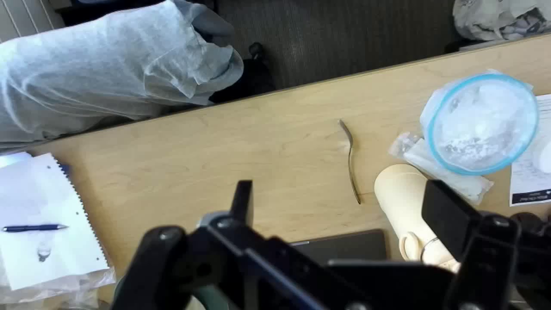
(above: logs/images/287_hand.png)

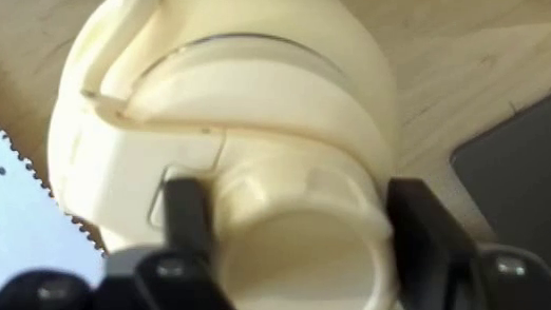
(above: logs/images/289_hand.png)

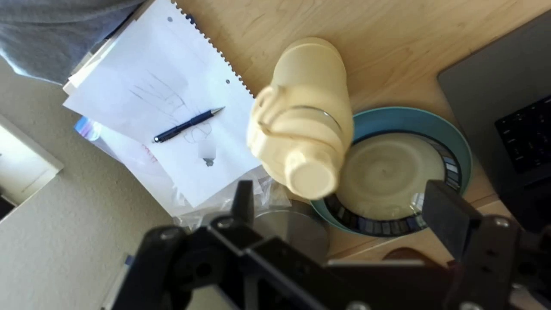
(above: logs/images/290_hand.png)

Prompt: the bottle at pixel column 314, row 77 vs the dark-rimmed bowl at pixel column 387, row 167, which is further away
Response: The dark-rimmed bowl.

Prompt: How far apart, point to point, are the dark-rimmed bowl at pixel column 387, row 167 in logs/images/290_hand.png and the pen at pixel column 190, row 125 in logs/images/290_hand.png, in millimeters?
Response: 326 mm.

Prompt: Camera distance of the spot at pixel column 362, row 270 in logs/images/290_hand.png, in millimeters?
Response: 94 mm.

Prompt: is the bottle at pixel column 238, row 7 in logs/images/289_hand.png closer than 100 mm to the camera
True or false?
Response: False.

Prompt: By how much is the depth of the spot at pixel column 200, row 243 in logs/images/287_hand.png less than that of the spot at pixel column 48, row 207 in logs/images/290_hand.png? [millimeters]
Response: 447 mm.

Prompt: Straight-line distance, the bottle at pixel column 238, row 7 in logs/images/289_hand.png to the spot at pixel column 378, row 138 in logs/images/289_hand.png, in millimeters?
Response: 44 mm.

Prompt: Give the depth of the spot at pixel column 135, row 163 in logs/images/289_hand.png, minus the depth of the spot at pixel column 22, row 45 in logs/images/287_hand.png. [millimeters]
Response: -270 mm.

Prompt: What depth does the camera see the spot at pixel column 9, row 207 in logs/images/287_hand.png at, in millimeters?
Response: 626 mm.

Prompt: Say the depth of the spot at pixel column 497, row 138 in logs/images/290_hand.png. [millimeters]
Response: 469 mm.

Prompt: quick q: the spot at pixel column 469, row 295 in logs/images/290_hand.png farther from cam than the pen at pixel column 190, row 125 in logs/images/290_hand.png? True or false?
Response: False.

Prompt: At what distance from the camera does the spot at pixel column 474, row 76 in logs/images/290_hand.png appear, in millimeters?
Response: 426 mm.

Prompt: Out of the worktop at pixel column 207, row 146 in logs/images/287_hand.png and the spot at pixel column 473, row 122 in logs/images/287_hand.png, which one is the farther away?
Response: The worktop at pixel column 207, row 146 in logs/images/287_hand.png.

